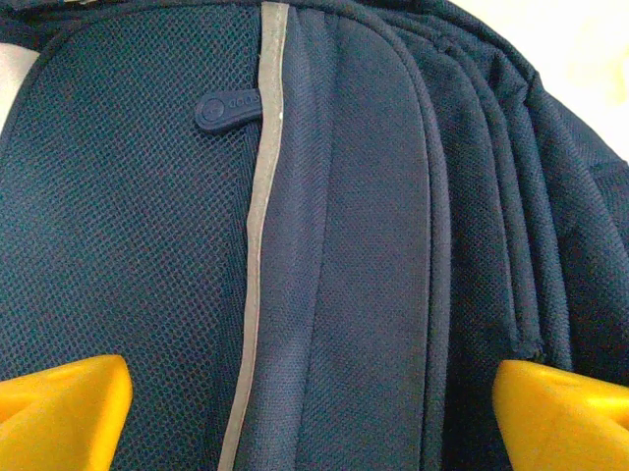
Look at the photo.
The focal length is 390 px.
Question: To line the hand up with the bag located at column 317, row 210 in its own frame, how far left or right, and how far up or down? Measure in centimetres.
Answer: Right 0.2 cm, up 3.0 cm.

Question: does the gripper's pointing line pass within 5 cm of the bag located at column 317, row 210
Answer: Yes.

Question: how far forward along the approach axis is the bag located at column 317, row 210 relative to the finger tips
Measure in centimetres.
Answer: 3.5 cm.

